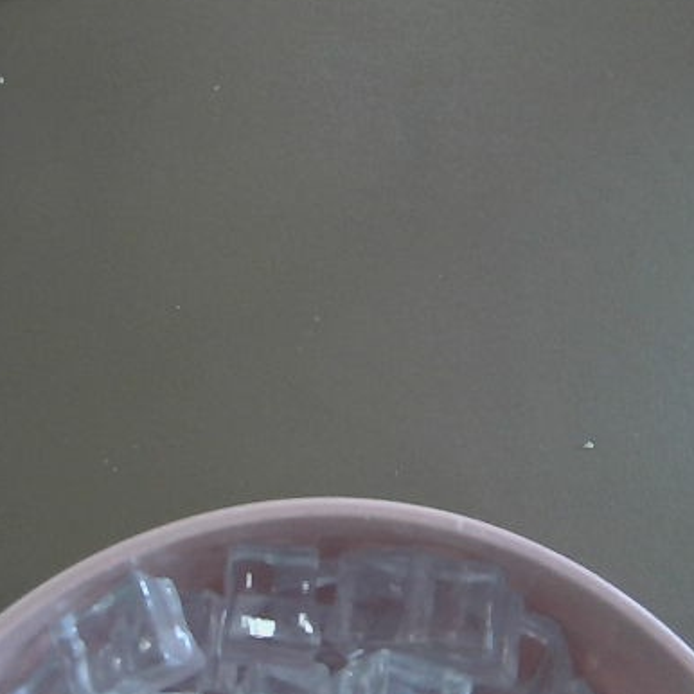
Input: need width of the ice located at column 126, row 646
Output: 2.9 centimeters
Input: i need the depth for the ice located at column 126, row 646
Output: 18.3 centimeters
